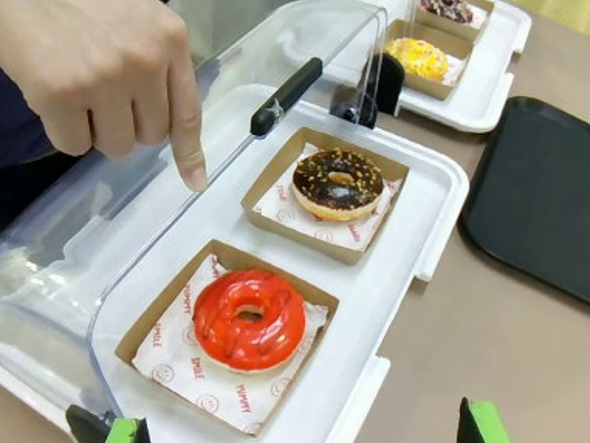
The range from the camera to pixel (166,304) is 45.8 centimeters.
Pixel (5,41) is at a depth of 24.0 centimeters.
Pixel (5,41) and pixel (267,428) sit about 32.7 centimeters from each other.
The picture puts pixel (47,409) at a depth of 38.2 centimeters.
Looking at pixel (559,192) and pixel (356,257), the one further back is pixel (559,192).
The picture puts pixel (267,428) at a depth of 41.2 centimeters.
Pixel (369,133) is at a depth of 64.0 centimeters.
